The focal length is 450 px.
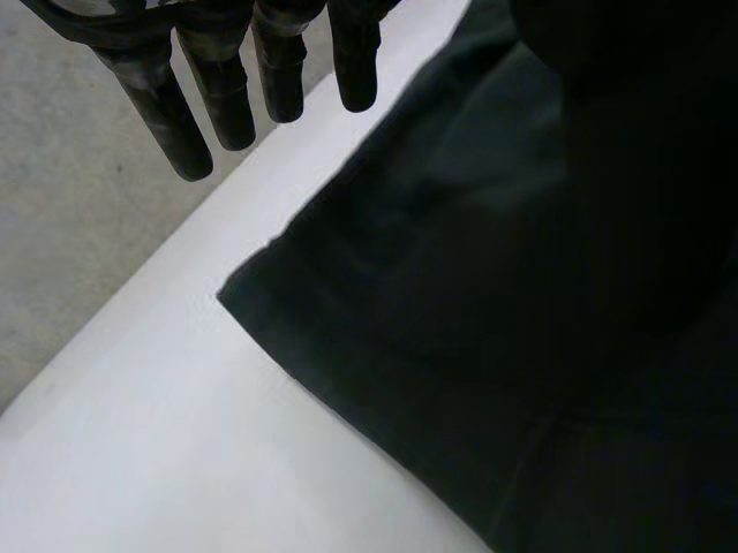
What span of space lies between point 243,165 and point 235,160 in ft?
0.074

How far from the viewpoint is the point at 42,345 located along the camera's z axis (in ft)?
1.891

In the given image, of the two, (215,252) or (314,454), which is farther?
(215,252)

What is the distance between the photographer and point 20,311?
55.4cm

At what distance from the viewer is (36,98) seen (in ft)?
1.650

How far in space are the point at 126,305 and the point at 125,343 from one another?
0.330ft

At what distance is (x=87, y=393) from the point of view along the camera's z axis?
1.398 ft

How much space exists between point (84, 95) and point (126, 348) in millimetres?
311

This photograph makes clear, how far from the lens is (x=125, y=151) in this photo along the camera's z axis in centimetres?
55.9

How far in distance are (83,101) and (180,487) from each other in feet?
1.598

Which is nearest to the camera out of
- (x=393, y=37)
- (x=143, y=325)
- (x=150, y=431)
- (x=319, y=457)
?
(x=319, y=457)

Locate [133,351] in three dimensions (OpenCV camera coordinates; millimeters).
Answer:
(-219, 66, 417)

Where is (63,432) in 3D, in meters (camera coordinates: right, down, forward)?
(-0.273, 0.136, 0.400)

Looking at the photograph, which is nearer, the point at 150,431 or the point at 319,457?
the point at 319,457

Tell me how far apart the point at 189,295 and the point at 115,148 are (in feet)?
0.868

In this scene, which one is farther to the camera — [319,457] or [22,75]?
[22,75]

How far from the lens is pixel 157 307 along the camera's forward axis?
0.457 metres

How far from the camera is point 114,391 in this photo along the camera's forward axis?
1.271 ft

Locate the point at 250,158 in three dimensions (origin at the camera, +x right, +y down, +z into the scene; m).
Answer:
(-0.161, -0.165, 0.611)

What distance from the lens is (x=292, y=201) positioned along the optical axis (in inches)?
16.50

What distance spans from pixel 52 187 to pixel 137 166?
9.7 cm

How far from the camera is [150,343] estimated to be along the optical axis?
0.403 metres

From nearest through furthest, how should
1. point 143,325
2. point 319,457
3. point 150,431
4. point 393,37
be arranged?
point 319,457
point 150,431
point 143,325
point 393,37
